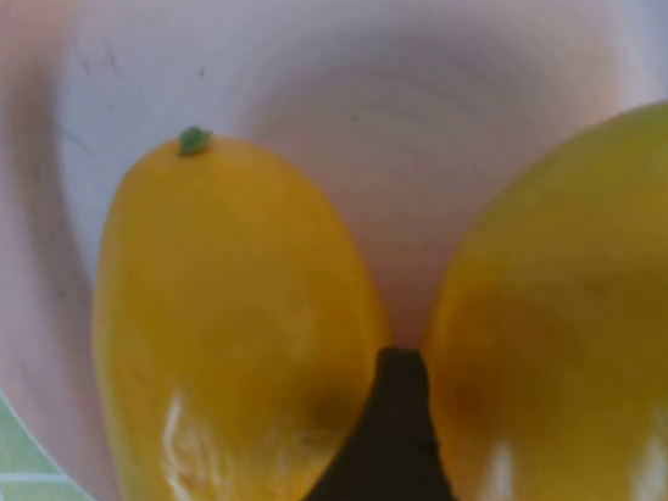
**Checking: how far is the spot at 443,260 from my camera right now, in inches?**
About 7.5 inches.

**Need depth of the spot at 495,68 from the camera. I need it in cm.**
Looks like 17.6 centimetres.

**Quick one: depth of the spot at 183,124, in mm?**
About 193 millimetres.

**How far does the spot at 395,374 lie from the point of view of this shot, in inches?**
Estimated at 4.0 inches.

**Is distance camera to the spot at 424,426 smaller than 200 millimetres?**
yes

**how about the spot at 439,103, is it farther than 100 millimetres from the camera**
yes

